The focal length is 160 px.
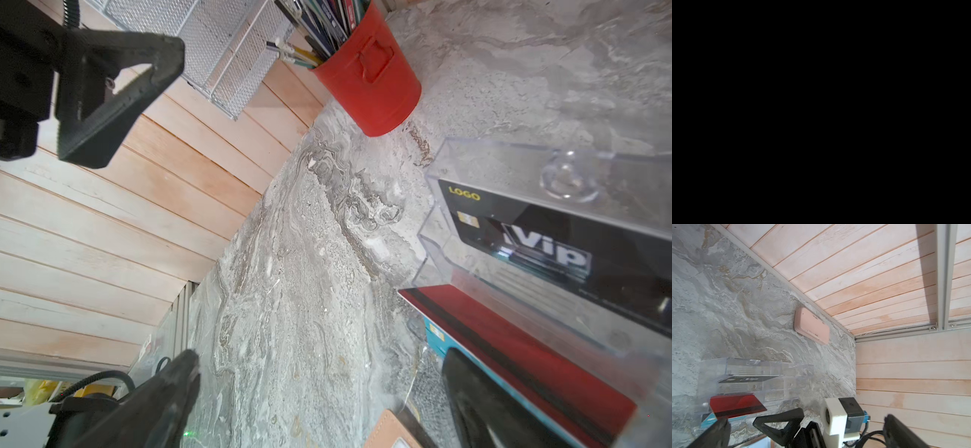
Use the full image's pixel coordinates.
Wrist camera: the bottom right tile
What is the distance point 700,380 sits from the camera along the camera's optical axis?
0.812 ft

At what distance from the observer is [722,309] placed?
29.1 cm

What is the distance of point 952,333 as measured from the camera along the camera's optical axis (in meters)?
0.72

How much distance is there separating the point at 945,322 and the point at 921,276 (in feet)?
0.86

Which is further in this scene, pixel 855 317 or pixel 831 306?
pixel 855 317

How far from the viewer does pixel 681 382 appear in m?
0.23

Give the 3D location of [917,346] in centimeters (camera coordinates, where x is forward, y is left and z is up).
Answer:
(76.9, -43.7, -4.4)

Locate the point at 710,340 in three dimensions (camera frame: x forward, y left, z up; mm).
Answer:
(267, 204, -8)

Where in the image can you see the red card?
(737, 403)

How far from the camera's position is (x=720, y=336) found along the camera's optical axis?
0.28 meters

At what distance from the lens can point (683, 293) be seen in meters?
0.24

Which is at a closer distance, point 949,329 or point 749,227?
point 749,227

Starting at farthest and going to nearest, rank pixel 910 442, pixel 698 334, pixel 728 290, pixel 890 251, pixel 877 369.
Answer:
pixel 877 369 → pixel 890 251 → pixel 728 290 → pixel 698 334 → pixel 910 442

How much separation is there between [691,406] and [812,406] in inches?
12.86

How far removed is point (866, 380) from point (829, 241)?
0.66m

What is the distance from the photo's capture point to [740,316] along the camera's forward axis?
32.0 cm

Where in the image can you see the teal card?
(709, 420)

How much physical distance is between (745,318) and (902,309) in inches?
23.24

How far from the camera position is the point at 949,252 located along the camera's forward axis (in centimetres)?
36.0
